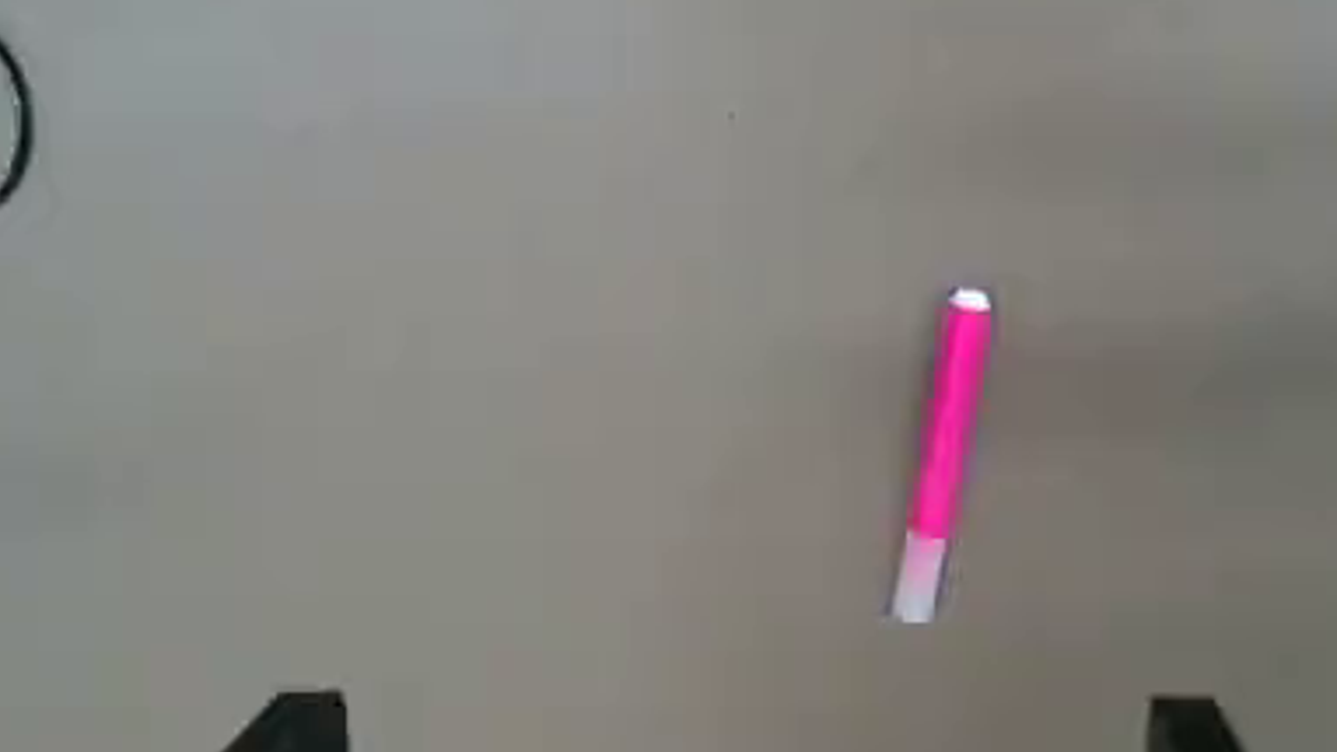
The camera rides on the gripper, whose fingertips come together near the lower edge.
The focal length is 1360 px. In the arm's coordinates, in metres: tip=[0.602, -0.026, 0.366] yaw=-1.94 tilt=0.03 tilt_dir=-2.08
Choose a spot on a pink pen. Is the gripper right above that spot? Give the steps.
Pink pen: pixel (939, 456)
Going straight down, the gripper lands at: (795, 285)
Error right in the image: about 0.054 m
Error up in the image: about -0.065 m
Image right, in the arm's axes = (cos(yaw), sin(yaw)) = (cos(-1.94), sin(-1.94)) = (-0.361, -0.933)
Image up, in the arm's axes = (-sin(yaw), cos(yaw)) = (0.933, -0.361)
Move = error right * image right + error up * image up = 0.054 * (-0.361, -0.933) + (-0.065) * (0.933, -0.361) = (-0.080, -0.027) m
New position = tip + move = (0.602, -0.026) + (-0.080, -0.027) = (0.522, -0.053) m
Length of the move = sqrt((-0.080)^2 + (-0.027)^2) = 0.084 m
Lined up (within 0.02 m)? 0.084 >= 0.02, so no
